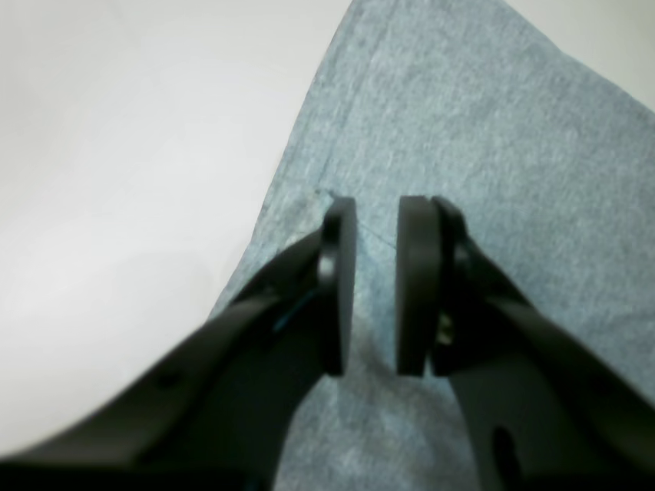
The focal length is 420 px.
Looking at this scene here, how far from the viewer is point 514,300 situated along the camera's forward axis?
0.078 metres

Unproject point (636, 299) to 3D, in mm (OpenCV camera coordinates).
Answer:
(226, 40, 273)

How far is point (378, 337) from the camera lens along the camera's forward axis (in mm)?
239

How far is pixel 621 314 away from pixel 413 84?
0.219m

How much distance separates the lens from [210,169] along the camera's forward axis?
243 millimetres

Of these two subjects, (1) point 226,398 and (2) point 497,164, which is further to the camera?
(2) point 497,164

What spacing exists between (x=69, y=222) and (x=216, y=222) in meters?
0.069

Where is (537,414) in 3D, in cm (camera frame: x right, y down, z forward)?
(3.3, 2.7, 6.1)

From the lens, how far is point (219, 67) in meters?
0.249

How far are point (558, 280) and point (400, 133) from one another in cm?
14.8

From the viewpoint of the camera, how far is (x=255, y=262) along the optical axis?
0.239 meters

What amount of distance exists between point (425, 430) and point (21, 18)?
0.306 metres

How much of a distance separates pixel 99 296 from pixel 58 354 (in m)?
0.032

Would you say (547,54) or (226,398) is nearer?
(226,398)

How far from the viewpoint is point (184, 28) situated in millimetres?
248

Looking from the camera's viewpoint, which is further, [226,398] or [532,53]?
[532,53]

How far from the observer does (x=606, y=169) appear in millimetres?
282

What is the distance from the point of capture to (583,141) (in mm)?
282

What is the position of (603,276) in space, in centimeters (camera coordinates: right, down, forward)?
(19.8, 2.3, 27.3)

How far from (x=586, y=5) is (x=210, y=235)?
1.055 feet

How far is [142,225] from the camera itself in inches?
9.27
